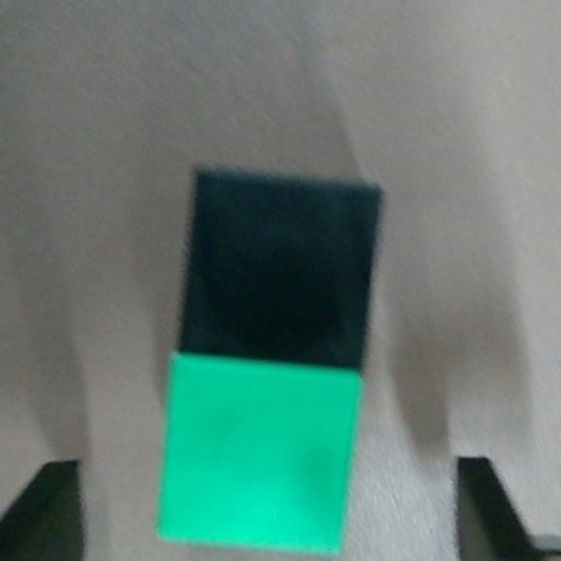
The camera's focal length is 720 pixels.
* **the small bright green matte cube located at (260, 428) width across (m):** 0.03
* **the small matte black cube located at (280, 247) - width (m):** 0.03
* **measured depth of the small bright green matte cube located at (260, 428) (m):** 0.12
